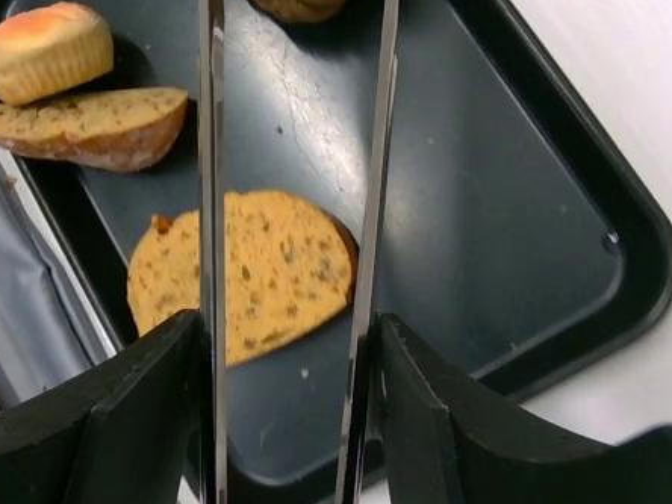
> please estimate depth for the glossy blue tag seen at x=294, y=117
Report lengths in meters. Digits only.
Glossy blue tag not found
